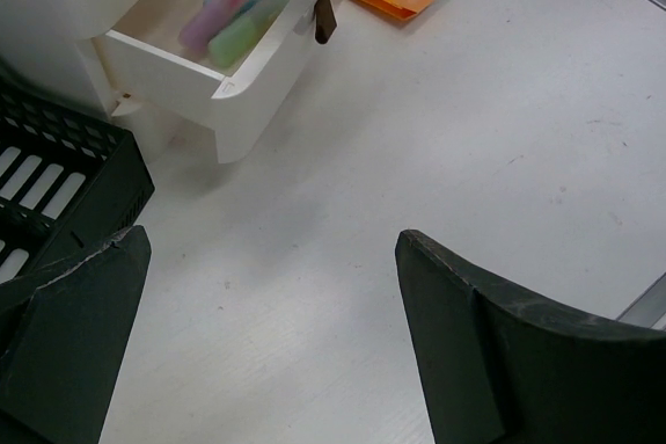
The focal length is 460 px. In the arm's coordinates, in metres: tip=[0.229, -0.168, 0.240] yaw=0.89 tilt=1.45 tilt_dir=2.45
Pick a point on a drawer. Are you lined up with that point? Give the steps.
Drawer: at (234, 101)
Where the gripper would land if lowered straight down: (260, 370)
Error right in the image: about -0.023 m
Error up in the image: about 0.131 m
Image right, in the arm's axes = (cos(yaw), sin(yaw)) = (cos(0.89), sin(0.89)) = (0.629, 0.777)
Image up, in the arm's axes = (-sin(yaw), cos(yaw)) = (-0.777, 0.629)
Move = error right * image right + error up * image up = -0.023 * (0.629, 0.777) + 0.131 * (-0.777, 0.629) = (-0.116, 0.065) m
Target = tip + move = (0.229, -0.168) + (-0.116, 0.065) = (0.113, -0.103) m
Distance to move = sqrt((-0.116)^2 + 0.065^2) = 0.133 m
Lined up (within 0.02 m)? 0.133 >= 0.02, so no
